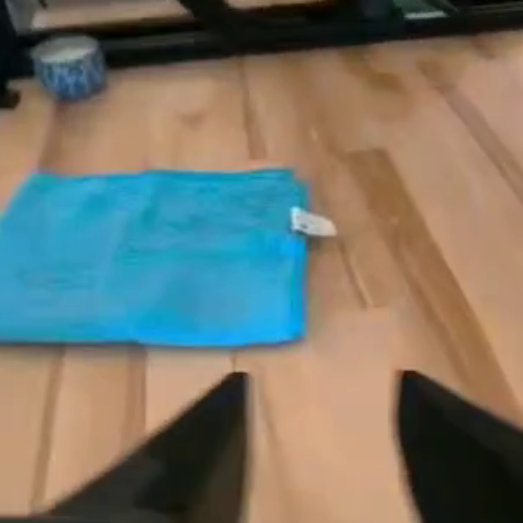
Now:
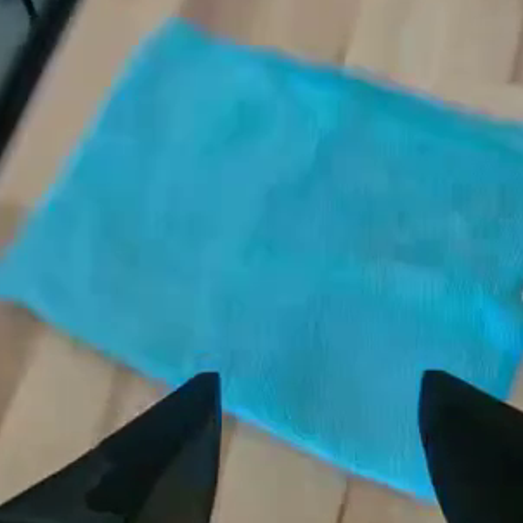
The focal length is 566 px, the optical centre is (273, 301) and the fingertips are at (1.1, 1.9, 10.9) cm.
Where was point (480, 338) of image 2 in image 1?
[278, 254]
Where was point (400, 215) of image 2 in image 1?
[207, 219]
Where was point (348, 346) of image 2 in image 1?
[203, 284]
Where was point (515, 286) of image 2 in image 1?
[287, 226]
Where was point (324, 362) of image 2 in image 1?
[192, 296]
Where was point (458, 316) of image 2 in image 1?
[260, 249]
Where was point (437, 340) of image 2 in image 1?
[253, 264]
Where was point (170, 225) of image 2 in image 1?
[64, 262]
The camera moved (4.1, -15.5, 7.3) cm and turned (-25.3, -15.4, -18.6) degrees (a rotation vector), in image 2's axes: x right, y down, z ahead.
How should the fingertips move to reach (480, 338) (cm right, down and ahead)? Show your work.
Match in image 1: (278, 254)
Lens distortion: small
With the camera's turn undone = (278, 254) rotated by (25.3, 15.4, 18.6) degrees = (512, 1)
Parallax in y = 1 - 338 = -337 px
Pixels from centre = 1 - 301 = -300 px
Depth = (focal length × move down - pixels from centre × move ahead) / parallax = (566 × (-15.5) - (-300) × 7.3) / (-337) = (-8773 - (-2190)) / (-337) = -6583 / (-337) = 19.5 cm
Right of the camera = (x - centre x) × depth / focal length = (480 - 273) × 19.5 / 566 = 7.1 cm
Down from the camera = (y - centre y) × depth / focal length = (338 - 301) × 19.5 / 566 = 1.3 cm
Offset = (right, down, depth) - fingertips = (7.1, 1.3, 19.5) - (1.1, 1.9, 10.9) = (6.0, -0.6, 8.6) cm
Between the fingers? no
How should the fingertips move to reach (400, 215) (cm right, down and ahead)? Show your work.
Match in image 1: (207, 219)
Lens distortion: small
With the camera's turn undone = (207, 219) rotated by (25.3, 15.4, 18.6) degrees = (445, -68)
Parallax in y = -68 - 215 = -283 px
Pixels from centre = -68 - 301 = -369 px
Depth = (focal length × move down - pixels from centre × move ahead) / parallax = (566 × (-15.5) - (-369) × 7.3) / (-283) = (-8773 - (-2693.7)) / (-283) = -6079.3 / (-283) = 21.5 cm
Right of the camera = (x - centre x) × depth / focal length = (400 - 273) × 21.5 / 566 = 4.8 cm
Down from the camera = (y - centre y) × depth / focal length = (215 - 301) × 21.5 / 566 = -3.3 cm
Offset = (right, down, depth) - fingertips = (4.8, -3.3, 21.5) - (1.1, 1.9, 10.9) = (3.7, -5.2, 10.6) cm
Between the fingers? no
